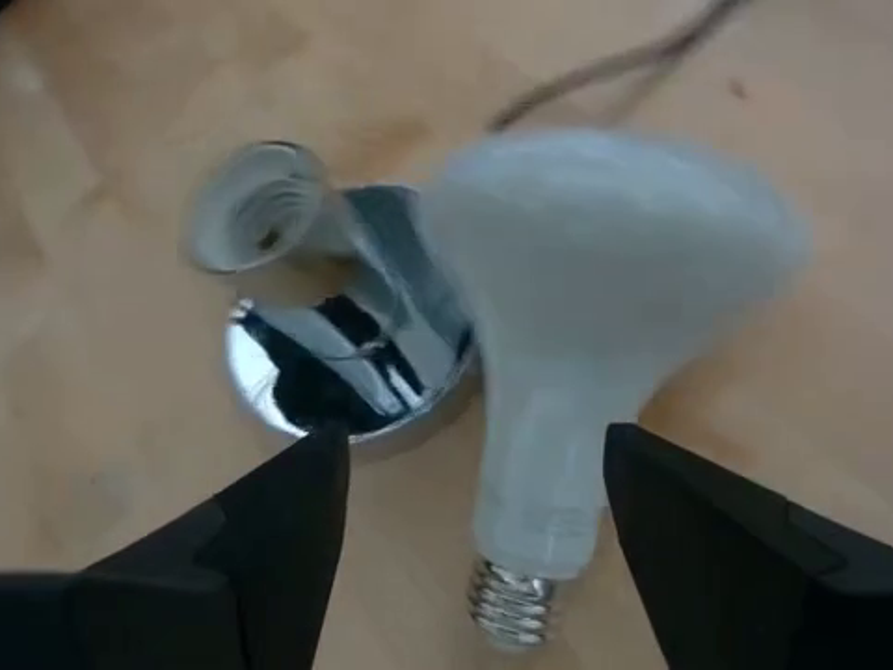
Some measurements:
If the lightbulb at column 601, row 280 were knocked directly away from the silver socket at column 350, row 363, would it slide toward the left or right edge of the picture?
Right
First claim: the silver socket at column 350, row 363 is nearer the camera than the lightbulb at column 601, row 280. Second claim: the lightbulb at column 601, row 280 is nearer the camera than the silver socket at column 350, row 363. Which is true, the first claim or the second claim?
The second claim
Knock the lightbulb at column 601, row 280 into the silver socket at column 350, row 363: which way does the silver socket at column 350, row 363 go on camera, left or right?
Left
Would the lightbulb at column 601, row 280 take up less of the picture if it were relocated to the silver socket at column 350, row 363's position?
Yes
